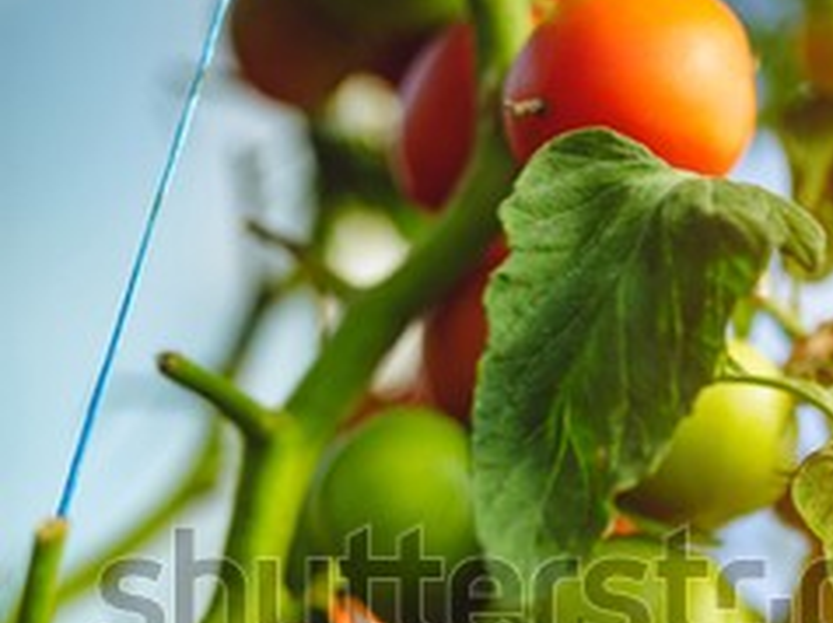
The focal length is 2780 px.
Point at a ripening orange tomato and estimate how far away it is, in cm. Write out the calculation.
Pixel: (638, 71)
Opposite edges: (512, 68), (754, 78)
Apparent size = sqrt((754 - 512)^2 + (78 - 68)^2) = 242 px
Actual size: about 6.8 cm
Depth = focal length * actual size / apparent size = 2780 * 6.8 / 242 = 78.1 cm
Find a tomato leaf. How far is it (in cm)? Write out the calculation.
Pixel: (607, 330)
Opposite edges: (498, 568), (680, 173)
Apparent size = sqrt((680 - 498)^2 + (568 - 173)^2) = 435 px
Actual size: about 10.9 cm
Depth = focal length * actual size / apparent size = 2780 * 10.9 / 435 = 69.7 cm
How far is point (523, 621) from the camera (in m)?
0.762
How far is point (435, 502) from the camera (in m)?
0.791
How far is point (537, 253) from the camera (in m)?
0.709
